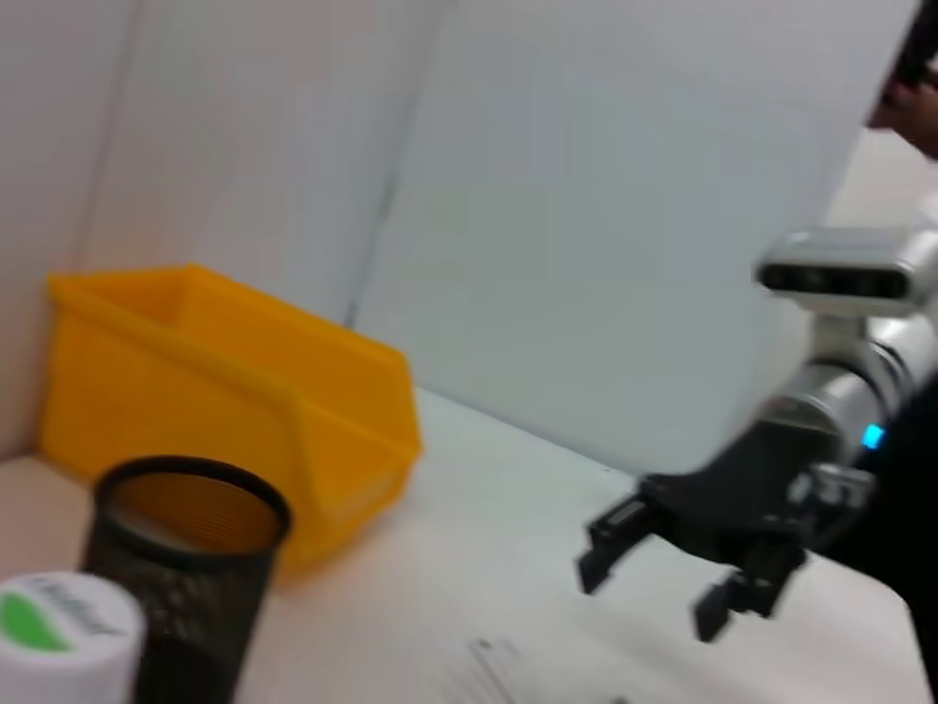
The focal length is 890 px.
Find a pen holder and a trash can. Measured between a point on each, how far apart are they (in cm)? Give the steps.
Pen holder: at (183, 574), depth ≈ 34.5 cm
Trash can: at (236, 398), depth ≈ 50.6 cm
Offset in the image plane ≈ 6.3 cm
Depth offset = 50.6 - 34.5 = 16.1 cm
Distance = √(offset in the image plane² + depth offset²) = √(6.3² + 16.1²) = 17.3 cm
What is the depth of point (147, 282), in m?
0.609
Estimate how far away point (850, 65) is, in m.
0.774
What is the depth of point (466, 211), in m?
0.902
